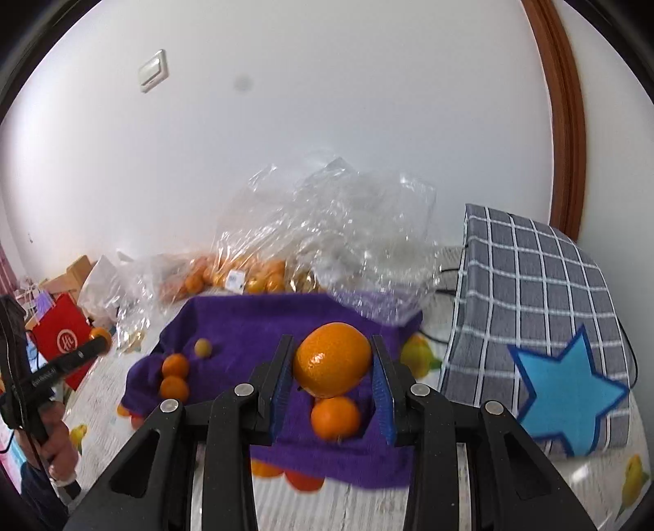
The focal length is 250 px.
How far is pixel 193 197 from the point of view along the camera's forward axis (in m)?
0.48

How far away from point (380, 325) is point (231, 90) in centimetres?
47.4

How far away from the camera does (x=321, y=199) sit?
389 mm

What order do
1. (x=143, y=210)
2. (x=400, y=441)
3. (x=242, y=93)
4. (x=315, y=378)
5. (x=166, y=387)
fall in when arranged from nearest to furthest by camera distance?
1. (x=400, y=441)
2. (x=315, y=378)
3. (x=166, y=387)
4. (x=242, y=93)
5. (x=143, y=210)

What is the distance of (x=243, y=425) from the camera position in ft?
0.20

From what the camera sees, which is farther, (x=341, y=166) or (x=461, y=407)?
(x=341, y=166)

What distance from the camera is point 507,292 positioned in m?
0.24

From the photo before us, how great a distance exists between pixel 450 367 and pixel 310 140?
402mm

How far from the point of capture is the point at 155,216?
51.9 centimetres

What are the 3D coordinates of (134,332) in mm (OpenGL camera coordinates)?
(-386, -106, -371)

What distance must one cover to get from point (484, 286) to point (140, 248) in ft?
2.72

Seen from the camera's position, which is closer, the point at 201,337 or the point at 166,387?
the point at 166,387

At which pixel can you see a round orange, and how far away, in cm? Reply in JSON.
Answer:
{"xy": [332, 360], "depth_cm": 10.0}

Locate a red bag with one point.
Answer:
(61,339)

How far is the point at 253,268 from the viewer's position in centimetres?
42.6

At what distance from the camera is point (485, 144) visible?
338mm

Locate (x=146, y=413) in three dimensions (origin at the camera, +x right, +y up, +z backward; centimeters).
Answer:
(-23.4, -17.1, -21.8)

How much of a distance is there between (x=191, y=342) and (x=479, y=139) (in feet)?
1.93

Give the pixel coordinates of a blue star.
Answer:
(571, 395)

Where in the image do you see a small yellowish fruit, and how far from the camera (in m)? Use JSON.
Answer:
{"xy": [202, 347], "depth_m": 0.304}

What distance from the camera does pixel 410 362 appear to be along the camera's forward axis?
25.9 cm
